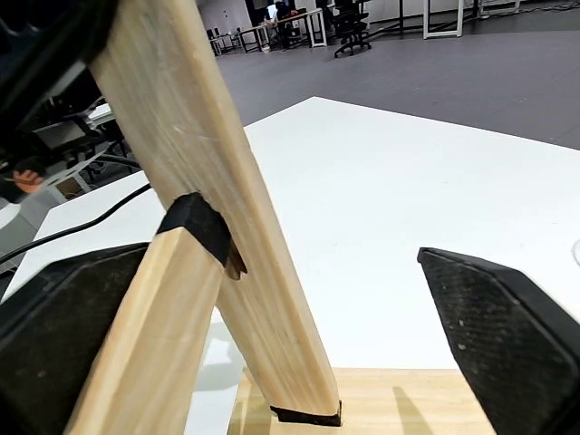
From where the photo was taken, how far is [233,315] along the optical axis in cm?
12.3

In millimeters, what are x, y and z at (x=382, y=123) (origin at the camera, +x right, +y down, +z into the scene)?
(173, -202, 504)

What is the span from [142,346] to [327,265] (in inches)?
9.04

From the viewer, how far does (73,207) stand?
601 millimetres

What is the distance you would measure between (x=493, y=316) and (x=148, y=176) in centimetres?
11.2

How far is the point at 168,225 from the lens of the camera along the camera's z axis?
0.080 metres

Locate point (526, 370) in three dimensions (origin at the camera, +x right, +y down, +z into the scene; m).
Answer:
(0.054, 0.031, 0.061)

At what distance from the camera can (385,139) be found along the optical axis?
1.499 ft

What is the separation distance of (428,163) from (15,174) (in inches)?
15.89

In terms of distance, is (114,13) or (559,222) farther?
(559,222)

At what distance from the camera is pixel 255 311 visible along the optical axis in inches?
4.62

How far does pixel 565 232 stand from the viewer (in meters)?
0.239

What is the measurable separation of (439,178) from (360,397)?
0.282 meters

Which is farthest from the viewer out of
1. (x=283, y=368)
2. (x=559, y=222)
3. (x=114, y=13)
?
(x=559, y=222)

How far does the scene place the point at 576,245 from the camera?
0.226m

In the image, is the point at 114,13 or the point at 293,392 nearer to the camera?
the point at 114,13

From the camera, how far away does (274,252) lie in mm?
98

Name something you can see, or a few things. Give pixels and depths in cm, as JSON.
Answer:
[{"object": "crossbar", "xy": [154, 317], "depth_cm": 6.6}]
